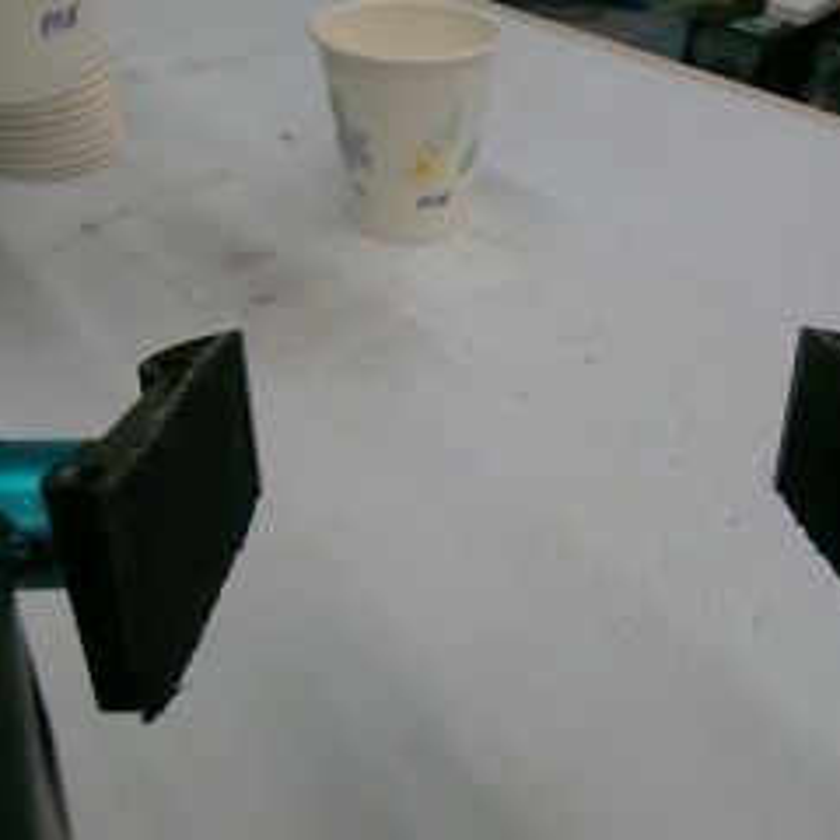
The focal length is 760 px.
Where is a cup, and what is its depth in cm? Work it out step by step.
Location: (418, 96)
Edges: (334, 122), (481, 122)
Size in pixels = 481 - 334 = 147 px
Real size ≈ 5.8 cm
Distance = focal length · real size / size in pixels = 760 · 5.8 / 147 = 30.0 cm
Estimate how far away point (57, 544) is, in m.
0.069
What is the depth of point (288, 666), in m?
0.189
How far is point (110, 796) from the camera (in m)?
0.166
